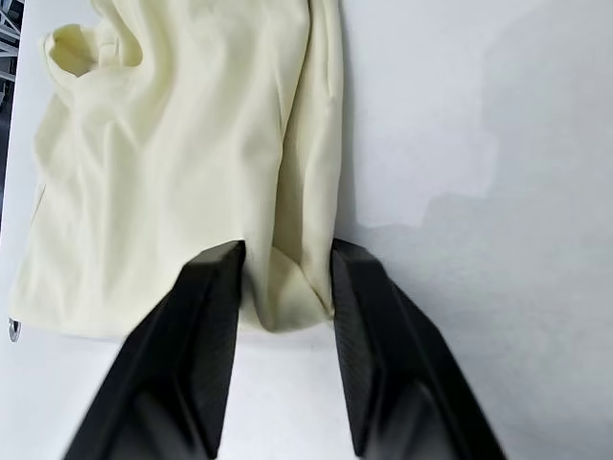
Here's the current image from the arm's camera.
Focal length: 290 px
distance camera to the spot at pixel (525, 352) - 3in.
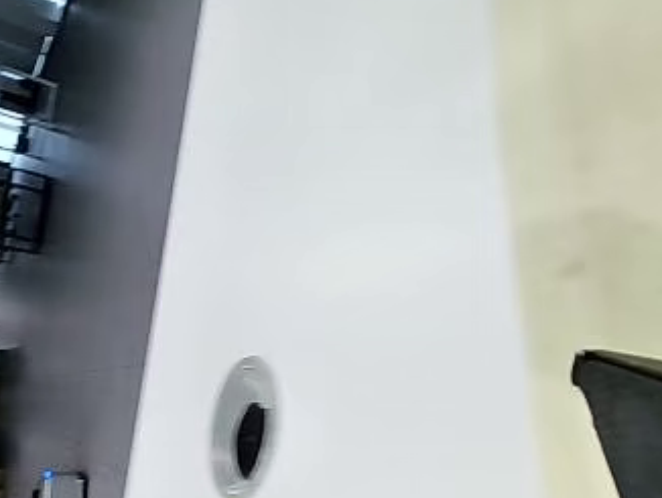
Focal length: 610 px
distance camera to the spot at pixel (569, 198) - 6in.
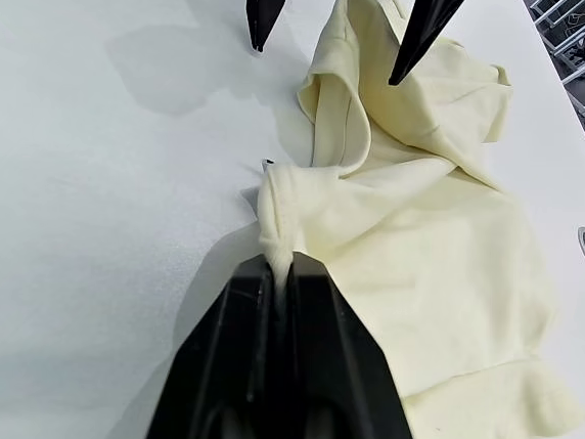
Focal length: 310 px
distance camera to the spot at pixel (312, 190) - 5in.
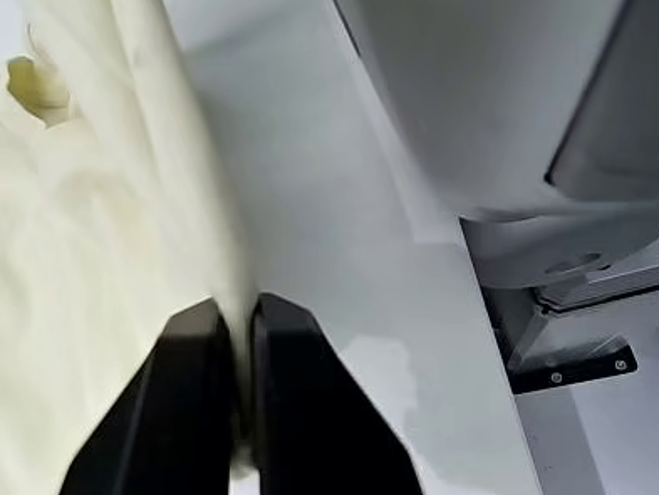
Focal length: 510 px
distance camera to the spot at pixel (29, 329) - 8in.
